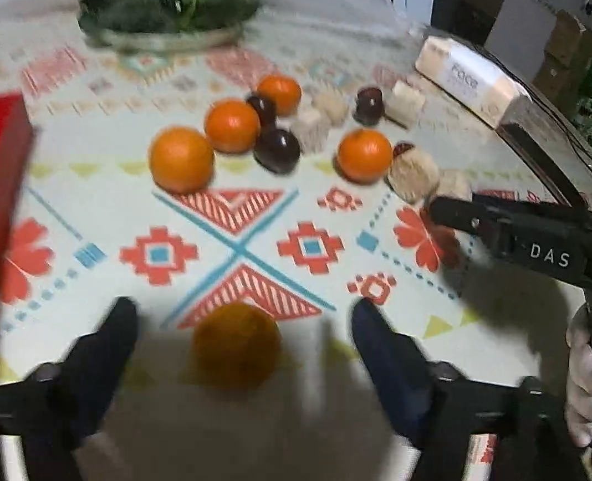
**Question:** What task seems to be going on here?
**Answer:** A gripper seems to be reaching for a round orange fruit on a table.

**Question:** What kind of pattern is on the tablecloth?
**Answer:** Colorful geometric shapes and flowers

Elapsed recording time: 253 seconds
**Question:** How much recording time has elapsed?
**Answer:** The elapsed recording time is 253 seconds.

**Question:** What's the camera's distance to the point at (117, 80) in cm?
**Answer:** 22.6 centimetres or so.

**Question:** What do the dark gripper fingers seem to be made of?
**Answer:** They seem to be made of black plastic or rubber.

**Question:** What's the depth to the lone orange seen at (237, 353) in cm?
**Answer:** The depth is 11.7 centimetres.

